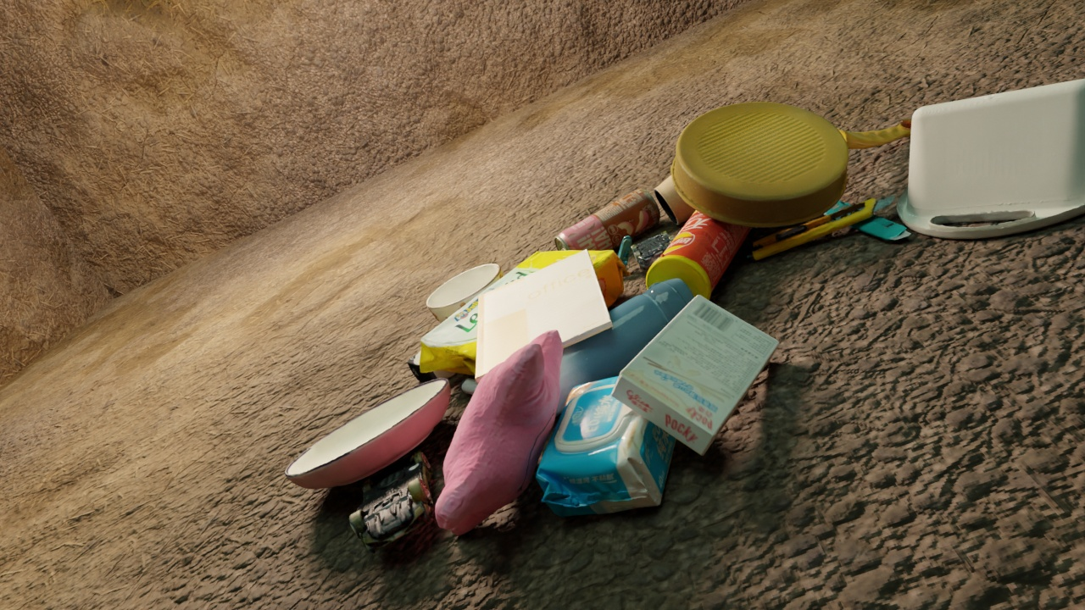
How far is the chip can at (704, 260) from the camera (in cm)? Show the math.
Edges: (696, 211), (651, 286)
True span across the line of sight ≈ 10.1 cm
Span in pixels = √((696 - 651)² + (286 - 211)²) = 87 px
Focal length ≈ 780 px
Depth = focal length × true span / span in pixels = 780 × 10.1 / 87 = 90.6 cm
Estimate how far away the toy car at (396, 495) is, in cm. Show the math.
Edges: (348, 523), (432, 475)
True span across the line of sight ≈ 8.9 cm
Span in pixels = √((432 - 348)² + (523 - 475)²) = 97 px
Depth = focal length × true span / span in pixels = 780 × 8.9 / 97 = 71.6 cm
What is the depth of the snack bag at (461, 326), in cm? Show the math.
Edges: (414, 361), (618, 256)
True span across the line of sight ≈ 27.6 cm
Span in pixels = √((618 - 414)² + (361 - 256)²) = 229 px
Depth = focal length × true span / span in pixels = 780 × 27.6 / 229 = 94.0 cm
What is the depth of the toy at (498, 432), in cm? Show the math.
Edges: (542, 334), (462, 535)
True span across the line of sight ≈ 18.3 cm
Span in pixels = √((542 - 462)² + (535 - 334)²) = 216 px
Depth = focal length × true span / span in pixels = 780 × 18.3 / 216 = 66.1 cm
